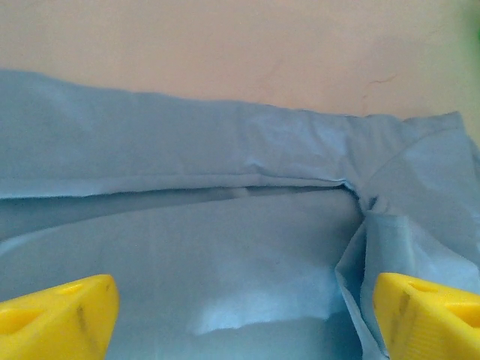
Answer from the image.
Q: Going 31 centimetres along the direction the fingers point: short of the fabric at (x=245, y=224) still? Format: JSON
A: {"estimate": false}
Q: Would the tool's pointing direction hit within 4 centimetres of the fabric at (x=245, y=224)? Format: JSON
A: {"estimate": false}
